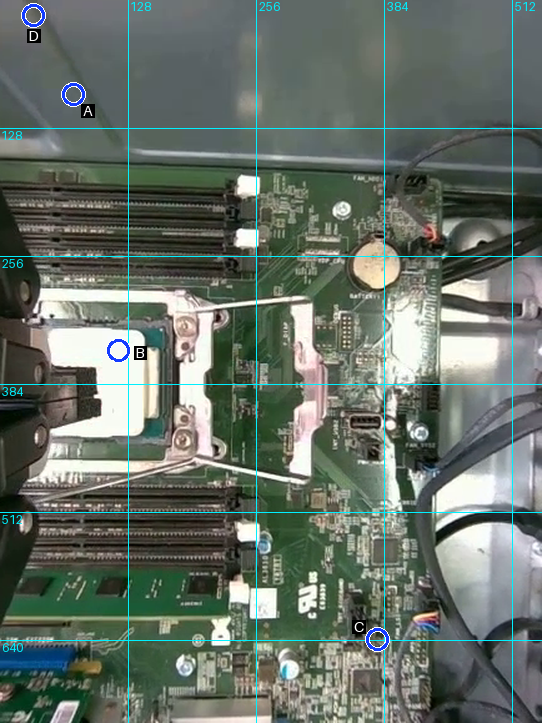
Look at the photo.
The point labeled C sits 21 centimetres from the camera.
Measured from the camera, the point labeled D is 12 centimetres away.
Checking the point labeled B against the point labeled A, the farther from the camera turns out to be the point labeled B.
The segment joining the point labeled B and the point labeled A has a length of 9 centimetres.
